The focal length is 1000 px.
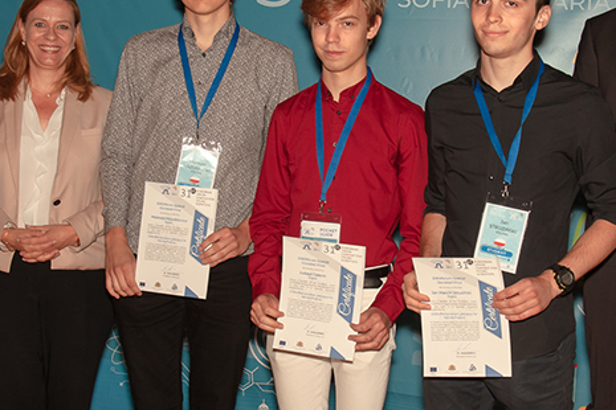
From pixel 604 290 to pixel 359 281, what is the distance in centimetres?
72

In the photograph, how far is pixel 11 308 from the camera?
2902 millimetres

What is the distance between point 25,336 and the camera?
115 inches

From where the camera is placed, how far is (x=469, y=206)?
2.37m

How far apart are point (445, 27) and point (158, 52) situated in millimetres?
1160

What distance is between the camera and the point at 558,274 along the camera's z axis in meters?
2.27

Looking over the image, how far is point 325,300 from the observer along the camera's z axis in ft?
7.90

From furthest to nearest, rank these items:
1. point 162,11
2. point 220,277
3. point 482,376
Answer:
point 162,11
point 220,277
point 482,376

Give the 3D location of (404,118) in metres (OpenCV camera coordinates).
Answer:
(0.24, -0.22, 2.51)

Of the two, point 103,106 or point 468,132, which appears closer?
point 468,132

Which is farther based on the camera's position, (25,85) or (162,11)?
(162,11)

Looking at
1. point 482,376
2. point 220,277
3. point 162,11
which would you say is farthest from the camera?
point 162,11

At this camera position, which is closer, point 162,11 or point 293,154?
point 293,154

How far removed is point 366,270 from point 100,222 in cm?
87

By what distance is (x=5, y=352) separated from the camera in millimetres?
2912

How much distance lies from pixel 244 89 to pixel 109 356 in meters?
1.56

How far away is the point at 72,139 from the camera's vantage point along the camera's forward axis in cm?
295

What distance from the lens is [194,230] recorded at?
8.79 ft

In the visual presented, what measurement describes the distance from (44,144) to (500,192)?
1.38m

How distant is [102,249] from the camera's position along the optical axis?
295cm

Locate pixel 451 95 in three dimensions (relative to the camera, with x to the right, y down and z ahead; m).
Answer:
(0.35, -0.26, 2.45)

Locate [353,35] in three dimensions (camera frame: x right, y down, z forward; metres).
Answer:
(0.11, -0.41, 2.48)

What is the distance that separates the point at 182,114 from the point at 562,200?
3.46ft
